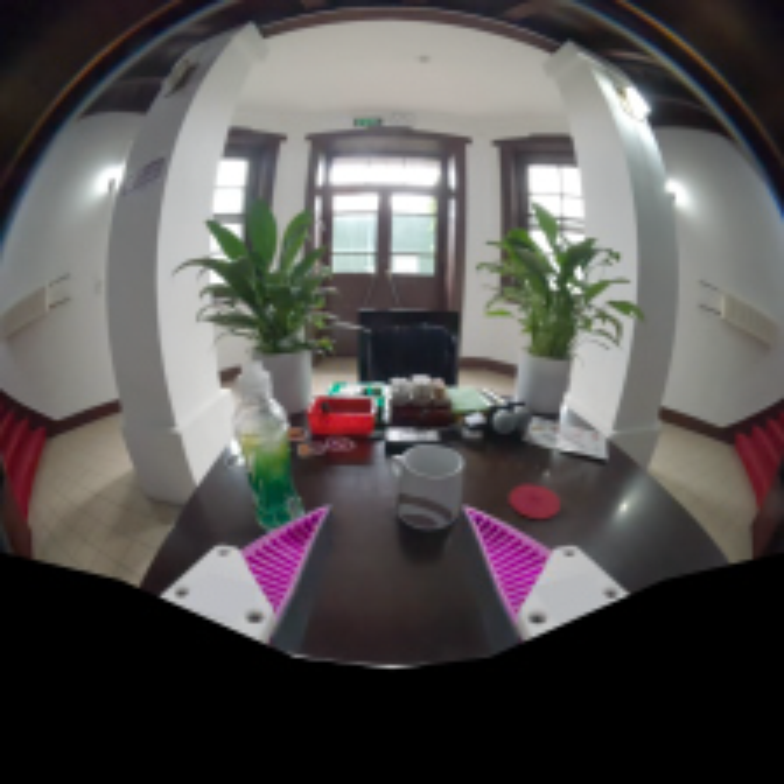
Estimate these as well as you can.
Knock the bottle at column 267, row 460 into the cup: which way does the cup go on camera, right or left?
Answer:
Right.
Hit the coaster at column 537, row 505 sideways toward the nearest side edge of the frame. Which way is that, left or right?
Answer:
Right.
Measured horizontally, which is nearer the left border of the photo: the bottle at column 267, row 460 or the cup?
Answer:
The bottle.
